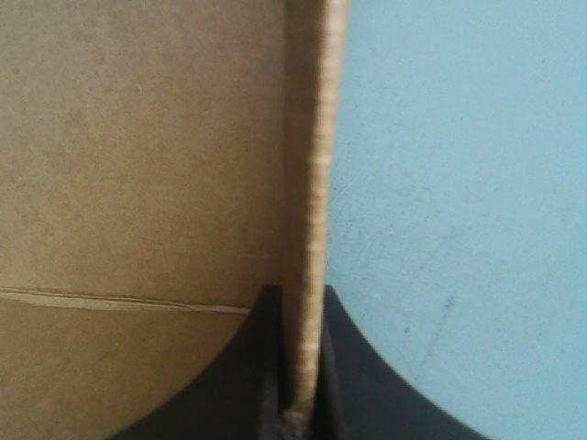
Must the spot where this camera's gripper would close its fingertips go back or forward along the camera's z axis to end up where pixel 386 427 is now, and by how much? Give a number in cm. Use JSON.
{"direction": "back", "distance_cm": 6.1}

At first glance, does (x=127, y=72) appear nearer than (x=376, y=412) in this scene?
No

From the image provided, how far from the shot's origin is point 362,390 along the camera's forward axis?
73 millimetres

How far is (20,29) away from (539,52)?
0.378m

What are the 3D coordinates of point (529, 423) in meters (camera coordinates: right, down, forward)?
(0.167, 0.158, 0.322)

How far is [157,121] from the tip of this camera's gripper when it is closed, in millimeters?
100

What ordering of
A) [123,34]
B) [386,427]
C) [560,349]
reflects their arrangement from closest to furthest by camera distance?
[386,427], [123,34], [560,349]

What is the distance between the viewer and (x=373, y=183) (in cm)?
35.5

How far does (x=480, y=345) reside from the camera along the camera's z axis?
332 millimetres

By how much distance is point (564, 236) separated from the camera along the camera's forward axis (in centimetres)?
35.0

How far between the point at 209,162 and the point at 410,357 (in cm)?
22.9

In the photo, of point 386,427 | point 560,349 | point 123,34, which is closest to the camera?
point 386,427

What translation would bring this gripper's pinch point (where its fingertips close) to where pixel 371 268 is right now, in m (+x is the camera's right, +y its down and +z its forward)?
(0.059, 0.020, 0.219)

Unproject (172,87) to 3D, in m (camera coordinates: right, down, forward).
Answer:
(-0.046, -0.043, 0.174)

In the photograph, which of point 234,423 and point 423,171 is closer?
point 234,423

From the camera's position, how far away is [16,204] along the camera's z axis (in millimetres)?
186

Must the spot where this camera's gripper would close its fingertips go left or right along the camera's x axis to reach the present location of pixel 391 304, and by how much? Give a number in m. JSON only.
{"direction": "right", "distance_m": 0.072}

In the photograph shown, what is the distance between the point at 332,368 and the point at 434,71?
0.343m

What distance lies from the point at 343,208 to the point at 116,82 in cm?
21.2

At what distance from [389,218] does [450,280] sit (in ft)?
0.209

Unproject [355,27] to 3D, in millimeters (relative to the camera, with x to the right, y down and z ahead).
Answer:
(53, -143, 381)

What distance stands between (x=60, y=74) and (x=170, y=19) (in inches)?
1.90

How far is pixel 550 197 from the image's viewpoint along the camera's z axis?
357mm

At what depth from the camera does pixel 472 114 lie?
1.209ft

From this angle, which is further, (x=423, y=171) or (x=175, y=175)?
(x=423, y=171)

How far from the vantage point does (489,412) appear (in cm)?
32.3

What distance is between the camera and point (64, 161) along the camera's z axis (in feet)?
0.602
